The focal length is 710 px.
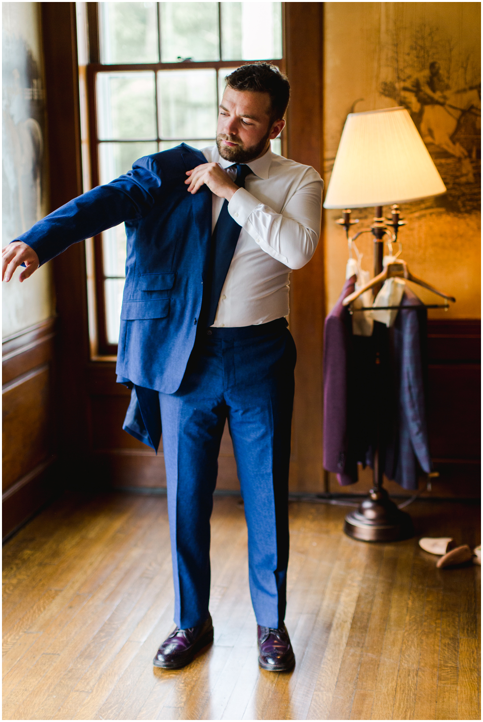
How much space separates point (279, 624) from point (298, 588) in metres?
0.43

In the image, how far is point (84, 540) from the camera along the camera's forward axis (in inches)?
118

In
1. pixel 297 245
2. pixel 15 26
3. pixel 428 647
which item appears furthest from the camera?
pixel 15 26

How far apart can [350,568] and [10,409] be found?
153cm

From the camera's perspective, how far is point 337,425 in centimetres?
294

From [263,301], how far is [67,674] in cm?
124

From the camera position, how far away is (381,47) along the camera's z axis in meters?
3.06

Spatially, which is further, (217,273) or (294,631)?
(294,631)

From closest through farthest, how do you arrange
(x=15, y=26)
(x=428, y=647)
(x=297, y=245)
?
(x=297, y=245) < (x=428, y=647) < (x=15, y=26)

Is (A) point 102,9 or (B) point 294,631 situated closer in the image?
(B) point 294,631

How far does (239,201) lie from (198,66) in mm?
1656

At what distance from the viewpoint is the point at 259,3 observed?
3.17 m

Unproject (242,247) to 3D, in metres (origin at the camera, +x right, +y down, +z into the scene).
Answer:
(0.00, -0.32, 1.99)

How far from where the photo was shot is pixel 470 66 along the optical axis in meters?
3.04

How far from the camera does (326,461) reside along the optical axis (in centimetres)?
298

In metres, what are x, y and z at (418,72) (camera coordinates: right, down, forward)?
(0.76, -1.24, 3.06)

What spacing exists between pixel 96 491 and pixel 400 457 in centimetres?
150

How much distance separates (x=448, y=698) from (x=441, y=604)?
0.51 m

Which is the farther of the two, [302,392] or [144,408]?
[302,392]

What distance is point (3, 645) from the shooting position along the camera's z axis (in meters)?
2.26

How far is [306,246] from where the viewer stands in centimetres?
190

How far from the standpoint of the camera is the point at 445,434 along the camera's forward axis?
130 inches

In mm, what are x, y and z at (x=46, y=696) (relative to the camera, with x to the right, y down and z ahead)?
(-550, 944, 2006)
